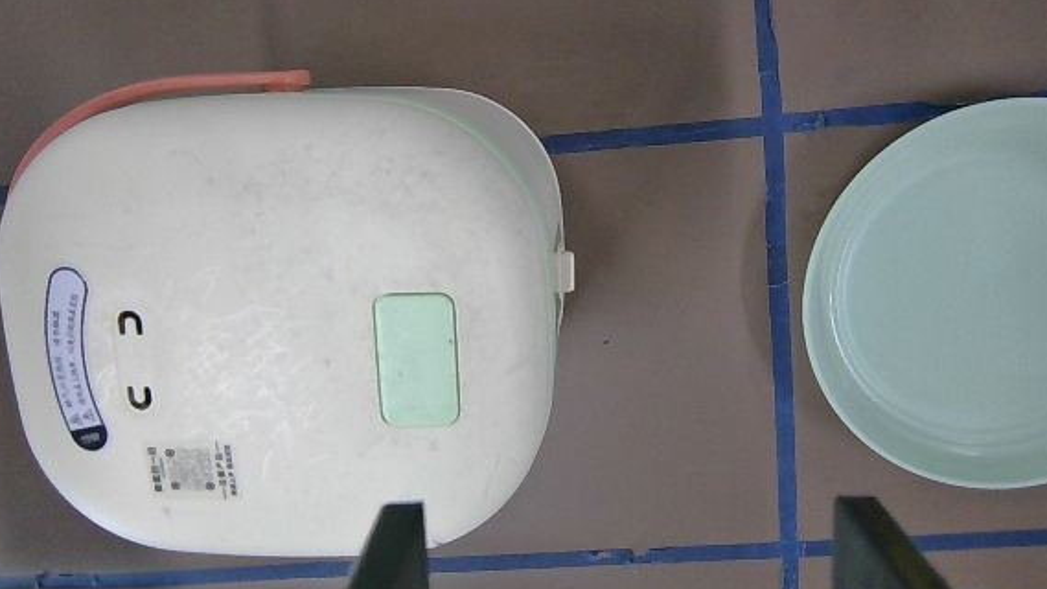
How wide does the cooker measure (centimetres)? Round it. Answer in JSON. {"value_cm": 19}
